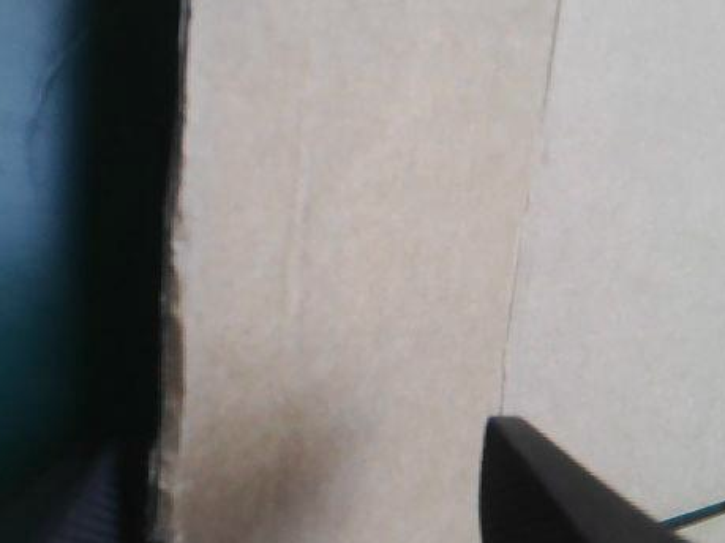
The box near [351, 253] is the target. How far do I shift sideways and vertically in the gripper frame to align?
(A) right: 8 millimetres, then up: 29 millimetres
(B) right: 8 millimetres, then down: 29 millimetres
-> A
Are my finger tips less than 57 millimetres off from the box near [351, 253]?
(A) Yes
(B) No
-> A
